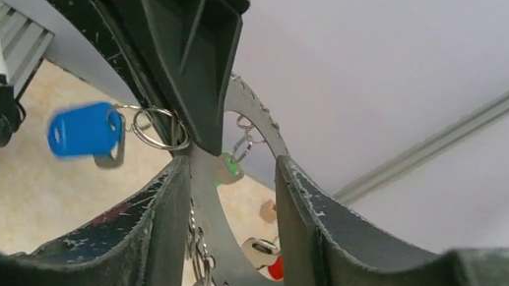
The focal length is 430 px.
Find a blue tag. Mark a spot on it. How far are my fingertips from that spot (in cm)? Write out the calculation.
Where the fingertips would meet: at (233, 170), depth ~ 14.9 cm
Blue tag: at (86, 129), depth ~ 17.7 cm
Ahead = object depth - fingertip depth = 17.7 - 14.9 = 2.8 cm
Right of the fingertips ~ -6.2 cm
Down from the fingertips ~ -1.3 cm
Distance = sqrt(ahead**2 + right**2 + down**2) = sqrt(2.8**2 + (-6.2)**2 + (-1.3)**2) = 6.9 cm
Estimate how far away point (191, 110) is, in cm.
16.4
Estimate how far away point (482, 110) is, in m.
0.838
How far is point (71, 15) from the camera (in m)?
0.178
